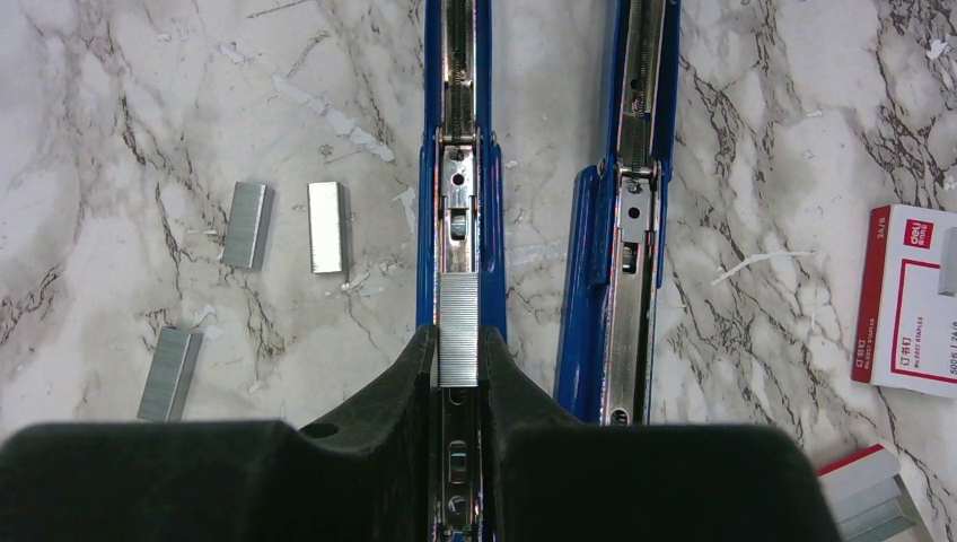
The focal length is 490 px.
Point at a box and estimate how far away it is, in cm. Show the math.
Location: (905, 347)
Edge pixels: (903, 387), (924, 209)
Span in the image = √((924 - 903)² + (387 - 209)²) = 179 px
Physical span ≈ 6.7 cm
Distance = focal length × physical span / span in the image = 490 × 6.7 / 179 = 18.3 cm
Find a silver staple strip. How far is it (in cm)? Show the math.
Location: (456, 282)
Edge pixels: (458, 273), (458, 386)
Span in the image = 386 - 273 = 113 px
Physical span ≈ 3.4 cm
Distance = focal length × physical span / span in the image = 490 × 3.4 / 113 = 14.7 cm
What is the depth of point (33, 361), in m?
0.19
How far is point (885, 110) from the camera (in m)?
0.20
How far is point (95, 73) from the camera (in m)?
0.20
